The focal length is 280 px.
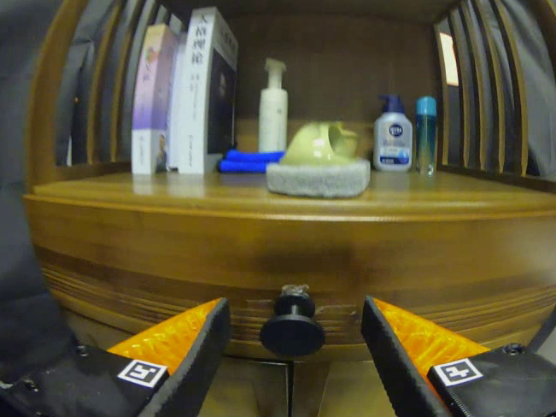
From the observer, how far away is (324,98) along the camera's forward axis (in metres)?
0.475

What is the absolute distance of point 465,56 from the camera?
313 millimetres

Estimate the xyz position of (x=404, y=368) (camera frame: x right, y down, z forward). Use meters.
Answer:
(0.042, 0.066, 0.075)

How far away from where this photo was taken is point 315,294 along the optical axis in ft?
0.559

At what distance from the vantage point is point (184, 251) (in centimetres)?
17.8

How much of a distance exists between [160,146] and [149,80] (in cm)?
10.5

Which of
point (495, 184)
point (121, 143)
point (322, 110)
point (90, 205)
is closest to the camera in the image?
point (90, 205)

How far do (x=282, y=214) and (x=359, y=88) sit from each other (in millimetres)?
420

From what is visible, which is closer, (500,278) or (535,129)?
(500,278)

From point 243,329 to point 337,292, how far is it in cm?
7.4

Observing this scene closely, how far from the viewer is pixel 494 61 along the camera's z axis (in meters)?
0.239

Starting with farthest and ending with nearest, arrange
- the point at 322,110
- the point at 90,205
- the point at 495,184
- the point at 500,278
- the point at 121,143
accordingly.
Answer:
the point at 322,110 → the point at 121,143 → the point at 495,184 → the point at 90,205 → the point at 500,278

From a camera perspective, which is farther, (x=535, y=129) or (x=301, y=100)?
(x=301, y=100)

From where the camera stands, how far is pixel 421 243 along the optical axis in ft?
0.516

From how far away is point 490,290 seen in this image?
158mm

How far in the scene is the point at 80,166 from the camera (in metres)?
0.280

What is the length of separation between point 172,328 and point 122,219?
0.110 m

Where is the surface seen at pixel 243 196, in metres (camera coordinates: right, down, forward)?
(-0.023, -0.009, 0.189)

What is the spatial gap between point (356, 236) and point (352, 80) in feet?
1.406

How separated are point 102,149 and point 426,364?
40.8cm

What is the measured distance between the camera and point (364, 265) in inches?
6.45

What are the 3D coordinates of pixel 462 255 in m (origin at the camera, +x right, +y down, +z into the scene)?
(0.122, 0.039, 0.156)

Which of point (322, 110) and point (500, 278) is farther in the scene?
point (322, 110)
